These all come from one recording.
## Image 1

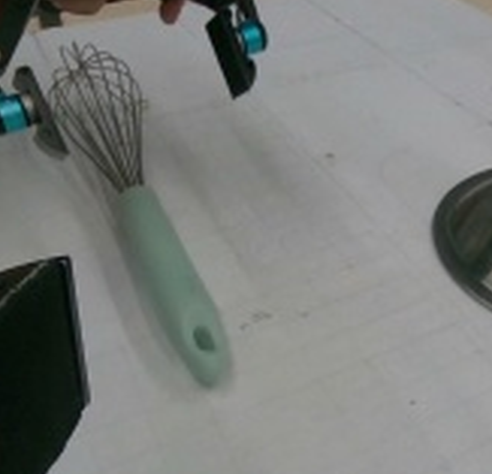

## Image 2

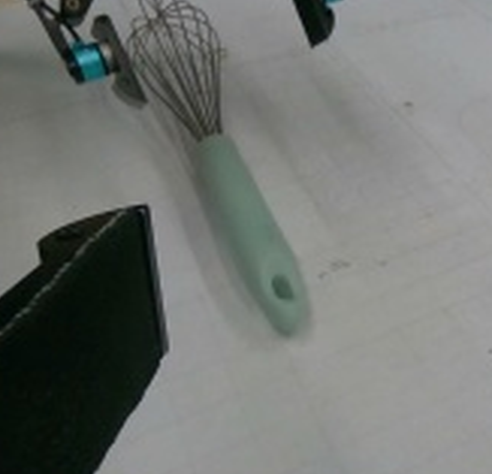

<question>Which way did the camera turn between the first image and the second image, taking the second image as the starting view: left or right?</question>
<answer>Right</answer>
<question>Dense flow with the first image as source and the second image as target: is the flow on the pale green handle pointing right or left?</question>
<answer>Right</answer>
